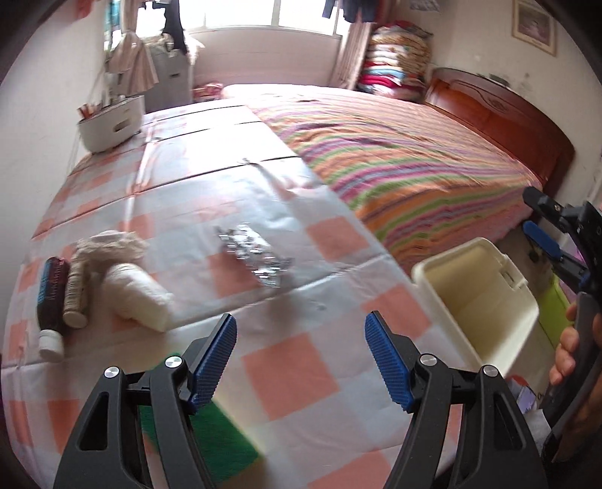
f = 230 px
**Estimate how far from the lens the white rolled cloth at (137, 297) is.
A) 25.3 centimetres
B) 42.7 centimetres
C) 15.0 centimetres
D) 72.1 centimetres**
C

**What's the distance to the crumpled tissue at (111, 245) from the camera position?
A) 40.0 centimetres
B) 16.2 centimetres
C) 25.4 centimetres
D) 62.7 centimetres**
B

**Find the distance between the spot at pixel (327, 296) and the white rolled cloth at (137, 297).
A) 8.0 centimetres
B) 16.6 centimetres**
B

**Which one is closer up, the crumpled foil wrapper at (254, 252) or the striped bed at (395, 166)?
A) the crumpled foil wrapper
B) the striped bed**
A

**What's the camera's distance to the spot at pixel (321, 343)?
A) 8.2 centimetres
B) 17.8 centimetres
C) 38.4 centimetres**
B

